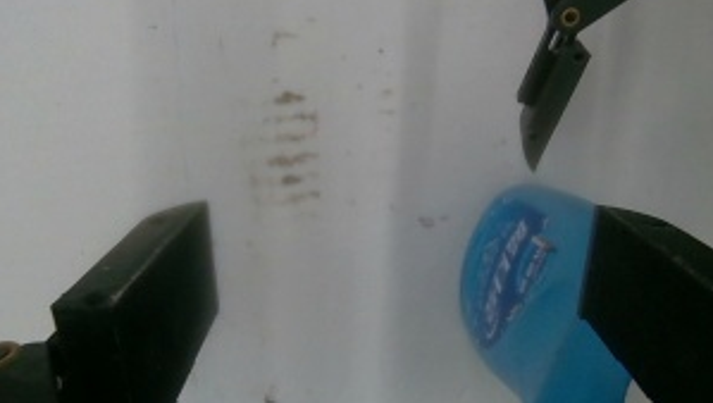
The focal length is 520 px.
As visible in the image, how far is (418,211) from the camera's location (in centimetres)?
29.2

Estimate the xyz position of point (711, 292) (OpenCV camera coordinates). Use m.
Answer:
(0.049, 0.013, 0.071)

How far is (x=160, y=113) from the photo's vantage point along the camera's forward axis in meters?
0.29

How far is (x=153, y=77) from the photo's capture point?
0.29 m

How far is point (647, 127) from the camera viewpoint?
0.28 meters

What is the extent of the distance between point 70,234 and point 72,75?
0.09 m

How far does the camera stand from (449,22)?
279 millimetres

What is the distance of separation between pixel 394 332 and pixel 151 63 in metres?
0.21

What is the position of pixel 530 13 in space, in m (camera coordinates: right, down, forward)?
(0.092, -0.099, 0.277)

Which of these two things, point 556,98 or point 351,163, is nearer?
point 556,98

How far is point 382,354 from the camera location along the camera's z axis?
303 mm

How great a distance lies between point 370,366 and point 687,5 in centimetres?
26.0

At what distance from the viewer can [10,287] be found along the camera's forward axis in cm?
30.9

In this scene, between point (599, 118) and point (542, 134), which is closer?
point (542, 134)

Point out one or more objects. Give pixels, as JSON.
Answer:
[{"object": "bottle", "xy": [544, 349]}]

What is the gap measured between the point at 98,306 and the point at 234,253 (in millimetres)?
235

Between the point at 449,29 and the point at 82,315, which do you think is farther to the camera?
the point at 449,29

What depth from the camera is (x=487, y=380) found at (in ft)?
0.99
